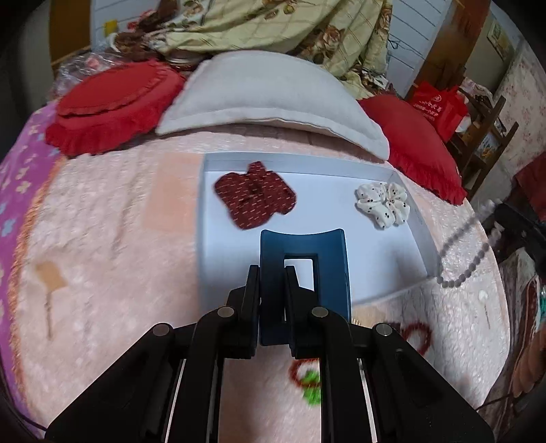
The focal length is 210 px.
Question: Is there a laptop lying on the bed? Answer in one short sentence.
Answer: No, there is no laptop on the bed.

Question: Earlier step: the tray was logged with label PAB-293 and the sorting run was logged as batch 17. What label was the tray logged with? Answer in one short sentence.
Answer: The tray was logged with label PAB-293.

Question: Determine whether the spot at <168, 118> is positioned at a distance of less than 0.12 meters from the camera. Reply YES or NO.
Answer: NO.

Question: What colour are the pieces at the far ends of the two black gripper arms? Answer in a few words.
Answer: They are blue.

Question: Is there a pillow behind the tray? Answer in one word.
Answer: Yes

